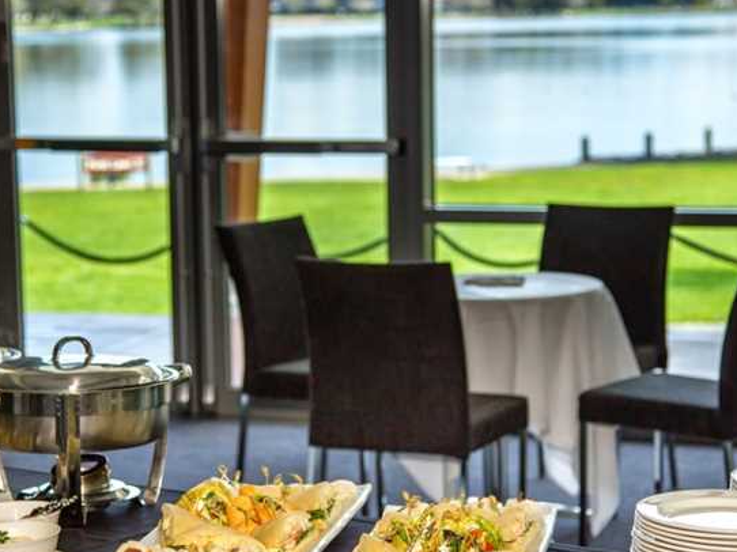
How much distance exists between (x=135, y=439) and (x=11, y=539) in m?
0.34

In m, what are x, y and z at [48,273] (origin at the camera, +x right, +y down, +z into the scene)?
(-1.34, -0.01, 7.01)

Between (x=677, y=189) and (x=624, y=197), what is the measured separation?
0.20 metres

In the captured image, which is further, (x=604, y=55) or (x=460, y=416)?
(x=604, y=55)

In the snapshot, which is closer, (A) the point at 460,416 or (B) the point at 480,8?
(A) the point at 460,416

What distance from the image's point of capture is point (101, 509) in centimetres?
272

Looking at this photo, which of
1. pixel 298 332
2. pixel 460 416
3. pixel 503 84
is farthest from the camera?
pixel 503 84

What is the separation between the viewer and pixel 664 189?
6.16 metres

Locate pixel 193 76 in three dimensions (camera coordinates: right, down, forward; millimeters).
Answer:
(-675, -769, 6529)

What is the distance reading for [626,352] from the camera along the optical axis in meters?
4.96

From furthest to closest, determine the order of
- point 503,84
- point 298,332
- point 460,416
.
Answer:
1. point 503,84
2. point 298,332
3. point 460,416

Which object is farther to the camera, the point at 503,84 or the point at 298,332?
the point at 503,84

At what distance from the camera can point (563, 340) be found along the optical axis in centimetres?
481

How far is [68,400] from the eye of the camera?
2.55m

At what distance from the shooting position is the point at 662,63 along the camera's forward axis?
619cm

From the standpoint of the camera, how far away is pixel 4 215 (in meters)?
6.99

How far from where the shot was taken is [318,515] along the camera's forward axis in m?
2.47

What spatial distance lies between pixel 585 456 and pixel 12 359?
2.29 metres

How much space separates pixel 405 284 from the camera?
436 centimetres

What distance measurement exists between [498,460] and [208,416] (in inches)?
79.2

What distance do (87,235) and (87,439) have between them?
4390mm

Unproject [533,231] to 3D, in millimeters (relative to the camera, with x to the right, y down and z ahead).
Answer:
(611, -163, 6253)

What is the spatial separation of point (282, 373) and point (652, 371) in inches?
45.8
